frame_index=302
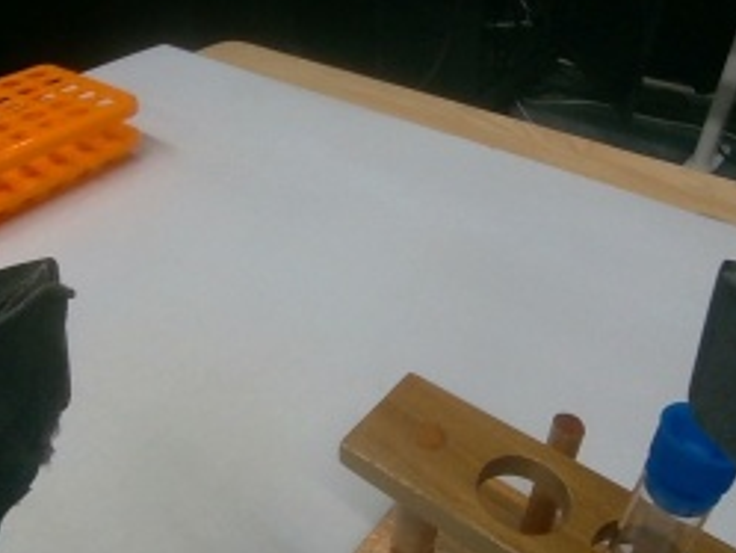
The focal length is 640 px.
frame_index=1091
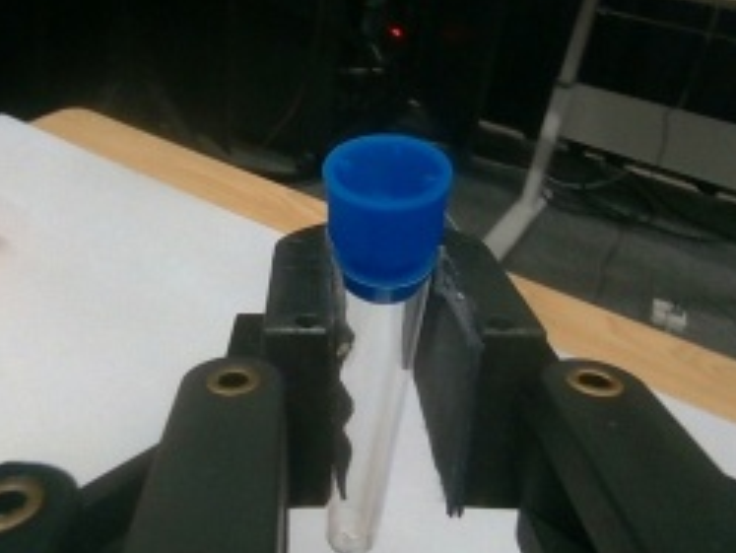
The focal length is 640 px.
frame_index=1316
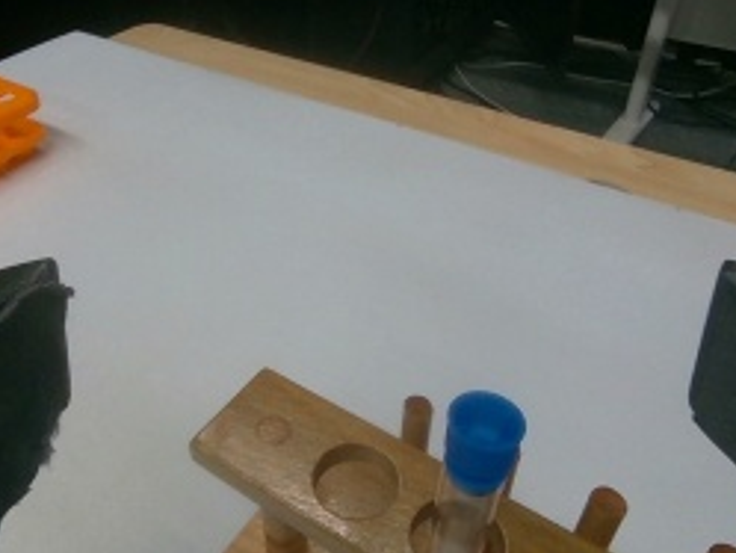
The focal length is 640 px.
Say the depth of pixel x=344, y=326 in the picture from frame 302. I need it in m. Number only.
0.337
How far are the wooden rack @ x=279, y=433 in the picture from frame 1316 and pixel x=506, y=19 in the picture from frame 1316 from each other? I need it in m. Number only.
2.157
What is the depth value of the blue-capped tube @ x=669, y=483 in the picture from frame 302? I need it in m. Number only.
0.136
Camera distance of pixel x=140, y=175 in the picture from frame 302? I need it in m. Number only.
0.455
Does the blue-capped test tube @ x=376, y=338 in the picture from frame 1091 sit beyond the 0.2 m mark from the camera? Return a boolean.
False
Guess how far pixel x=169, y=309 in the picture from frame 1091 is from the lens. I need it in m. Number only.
0.451
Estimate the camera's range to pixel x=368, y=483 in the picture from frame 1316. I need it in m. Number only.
0.179
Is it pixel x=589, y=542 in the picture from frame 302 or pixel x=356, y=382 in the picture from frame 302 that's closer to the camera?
pixel x=589, y=542 in the picture from frame 302
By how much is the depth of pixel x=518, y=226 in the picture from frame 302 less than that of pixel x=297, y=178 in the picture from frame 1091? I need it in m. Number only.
1.401
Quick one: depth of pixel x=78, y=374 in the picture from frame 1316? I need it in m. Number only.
0.307
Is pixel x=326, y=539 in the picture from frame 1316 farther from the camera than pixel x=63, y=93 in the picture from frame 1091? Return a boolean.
False
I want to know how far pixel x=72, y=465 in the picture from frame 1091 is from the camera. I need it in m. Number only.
0.341
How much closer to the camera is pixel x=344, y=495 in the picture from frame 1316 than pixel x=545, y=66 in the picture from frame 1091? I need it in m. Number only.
1.909
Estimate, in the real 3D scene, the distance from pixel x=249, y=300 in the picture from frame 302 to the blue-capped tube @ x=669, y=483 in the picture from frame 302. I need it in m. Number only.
0.251
